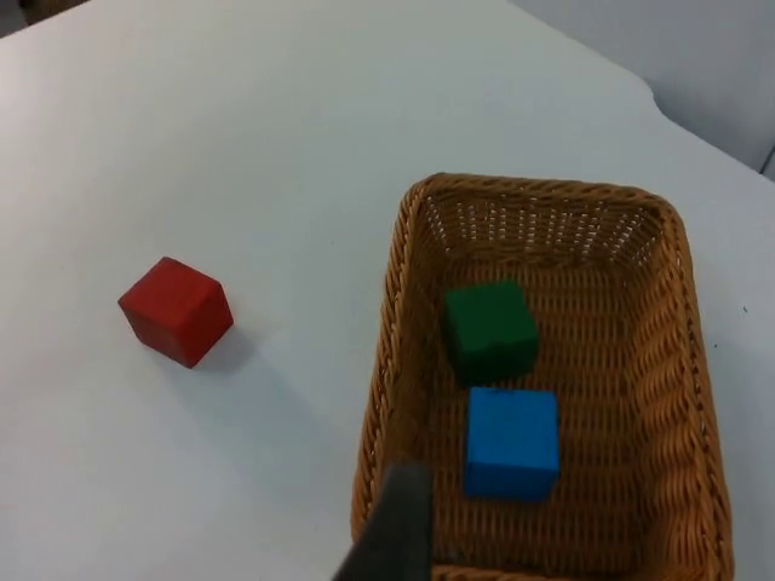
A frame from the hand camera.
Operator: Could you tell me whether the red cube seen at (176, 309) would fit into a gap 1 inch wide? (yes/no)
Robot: no
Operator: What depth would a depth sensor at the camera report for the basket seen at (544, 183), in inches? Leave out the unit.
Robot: 20.9
